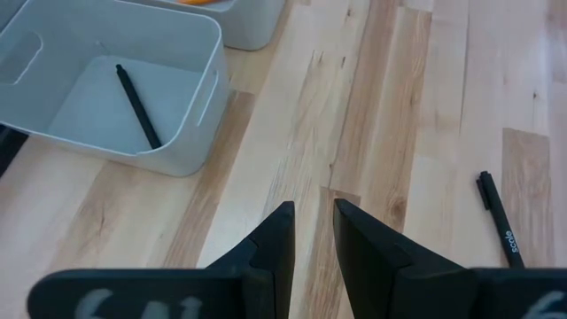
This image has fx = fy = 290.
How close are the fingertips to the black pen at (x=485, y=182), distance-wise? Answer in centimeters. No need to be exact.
25
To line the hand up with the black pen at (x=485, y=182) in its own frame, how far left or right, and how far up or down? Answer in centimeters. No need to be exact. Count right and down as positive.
[18, 6]
